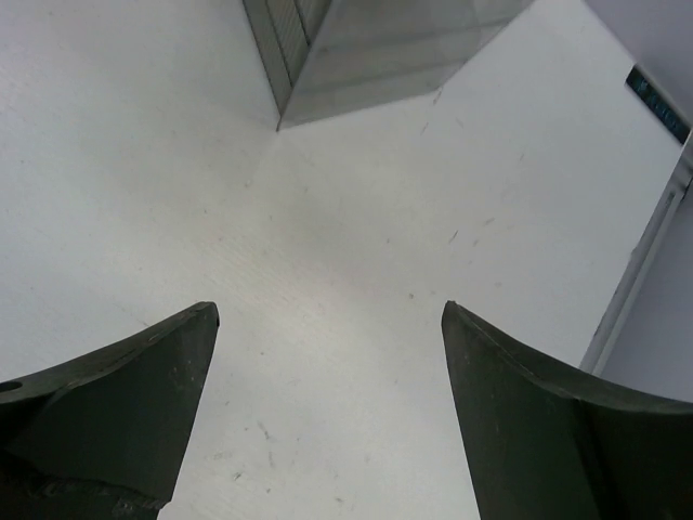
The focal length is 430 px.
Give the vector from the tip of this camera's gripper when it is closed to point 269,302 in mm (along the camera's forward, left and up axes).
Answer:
(180, 54, -12)

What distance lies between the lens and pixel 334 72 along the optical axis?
27.5 cm

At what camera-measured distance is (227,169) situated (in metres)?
0.329

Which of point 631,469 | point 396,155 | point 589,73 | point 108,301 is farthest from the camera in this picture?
point 589,73

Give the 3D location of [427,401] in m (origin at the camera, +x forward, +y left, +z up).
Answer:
(0.363, -0.069, -0.116)

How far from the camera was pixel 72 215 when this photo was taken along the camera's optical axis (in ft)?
0.963

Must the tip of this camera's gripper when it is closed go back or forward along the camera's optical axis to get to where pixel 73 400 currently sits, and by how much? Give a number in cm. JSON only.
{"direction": "back", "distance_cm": 7.8}

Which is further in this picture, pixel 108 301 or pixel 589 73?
pixel 589 73

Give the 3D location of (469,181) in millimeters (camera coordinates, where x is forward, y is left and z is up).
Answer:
(396, -115, 79)

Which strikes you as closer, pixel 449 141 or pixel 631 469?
pixel 631 469

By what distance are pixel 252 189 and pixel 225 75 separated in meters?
0.094

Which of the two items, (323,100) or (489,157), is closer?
(323,100)

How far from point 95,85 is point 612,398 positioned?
0.362 metres

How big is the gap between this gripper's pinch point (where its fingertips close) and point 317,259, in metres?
0.197

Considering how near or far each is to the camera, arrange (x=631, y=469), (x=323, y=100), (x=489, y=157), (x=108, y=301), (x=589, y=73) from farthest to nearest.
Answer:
(x=589, y=73)
(x=489, y=157)
(x=323, y=100)
(x=108, y=301)
(x=631, y=469)

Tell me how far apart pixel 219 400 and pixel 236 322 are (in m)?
0.058

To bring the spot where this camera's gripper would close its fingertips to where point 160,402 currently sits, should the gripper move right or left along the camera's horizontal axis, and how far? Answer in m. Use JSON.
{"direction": "left", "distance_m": 0.040}

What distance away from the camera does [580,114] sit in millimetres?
448

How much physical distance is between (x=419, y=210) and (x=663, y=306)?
0.316m

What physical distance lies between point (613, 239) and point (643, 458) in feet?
1.531

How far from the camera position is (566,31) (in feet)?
1.486

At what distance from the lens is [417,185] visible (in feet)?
1.245

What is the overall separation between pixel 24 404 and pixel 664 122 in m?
0.625

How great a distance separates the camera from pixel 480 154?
15.87 inches

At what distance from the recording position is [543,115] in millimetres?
431

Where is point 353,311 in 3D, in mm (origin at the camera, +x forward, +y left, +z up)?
(350, -5, -37)

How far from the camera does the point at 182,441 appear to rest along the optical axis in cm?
12.0
